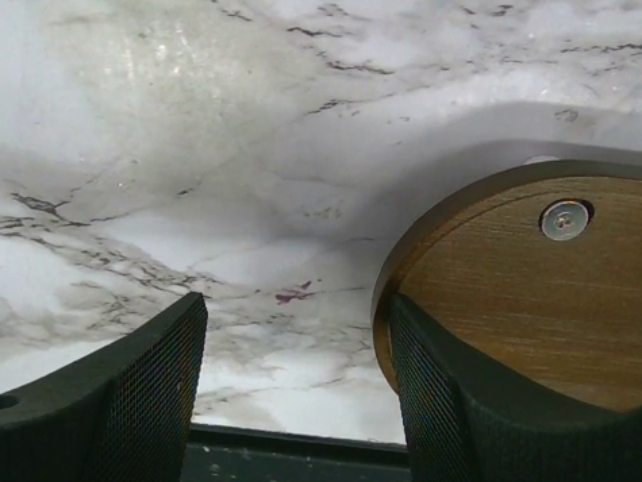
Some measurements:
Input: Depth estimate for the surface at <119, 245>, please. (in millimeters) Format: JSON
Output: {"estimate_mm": 177}
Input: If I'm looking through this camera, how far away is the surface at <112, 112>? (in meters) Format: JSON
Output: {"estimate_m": 0.15}
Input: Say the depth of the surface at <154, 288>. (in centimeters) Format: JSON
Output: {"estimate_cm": 19}
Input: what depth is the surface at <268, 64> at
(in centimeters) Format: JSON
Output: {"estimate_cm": 14}
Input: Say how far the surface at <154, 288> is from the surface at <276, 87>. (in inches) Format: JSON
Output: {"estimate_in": 3}
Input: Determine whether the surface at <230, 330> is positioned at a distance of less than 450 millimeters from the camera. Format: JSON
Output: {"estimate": true}
